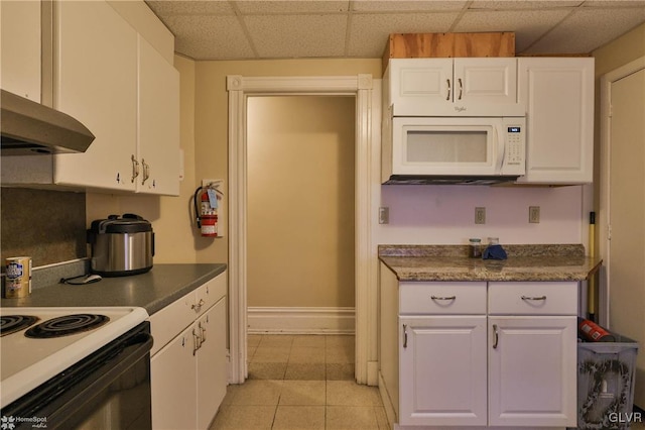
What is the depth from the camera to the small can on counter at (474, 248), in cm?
232.4
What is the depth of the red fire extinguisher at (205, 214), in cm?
234.8
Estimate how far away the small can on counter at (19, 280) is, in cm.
132.7
